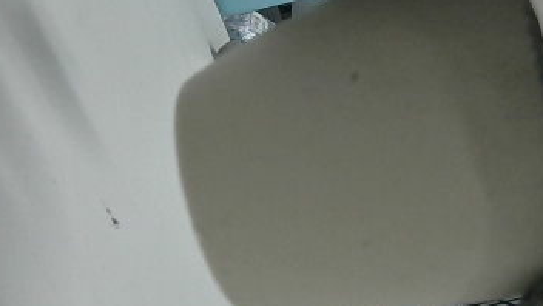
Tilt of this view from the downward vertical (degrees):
77°
